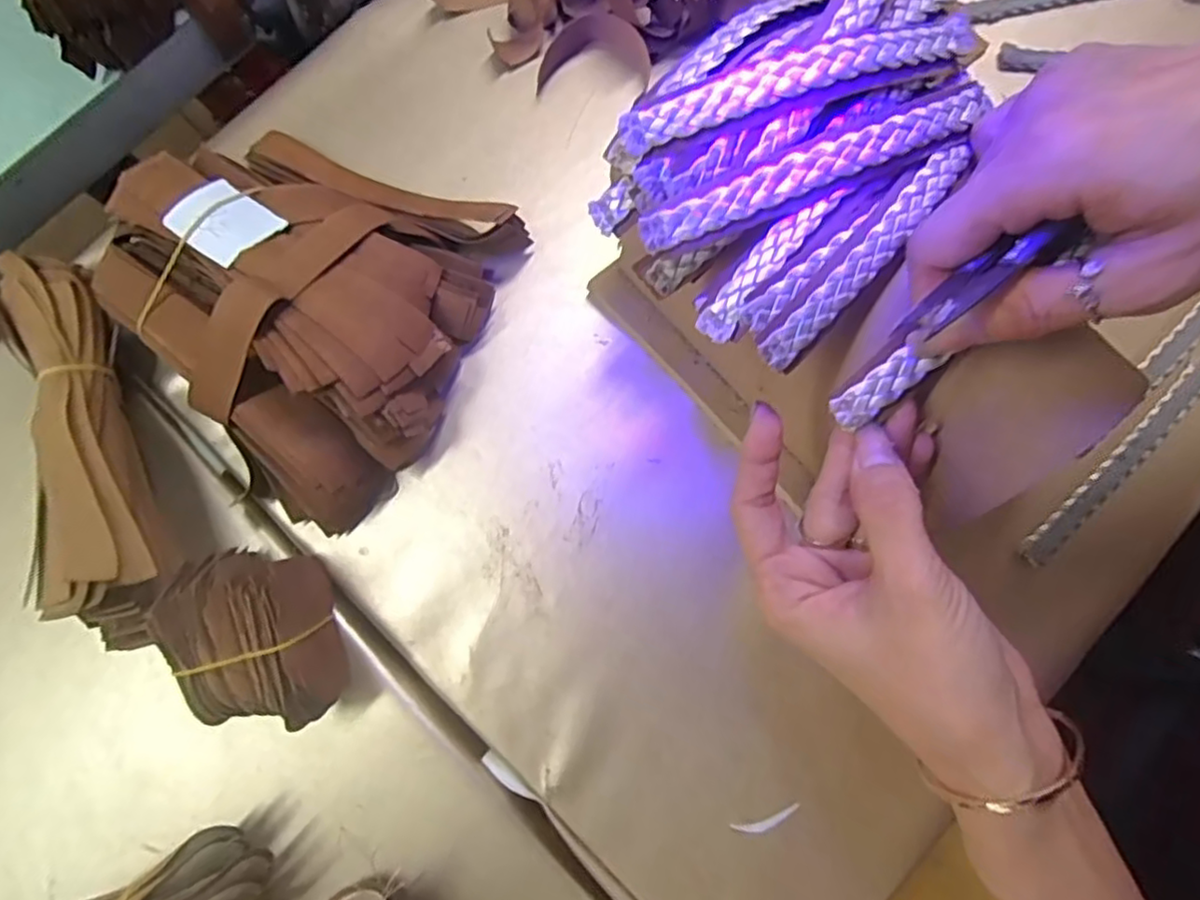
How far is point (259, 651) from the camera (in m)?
0.276
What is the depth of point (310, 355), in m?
0.286
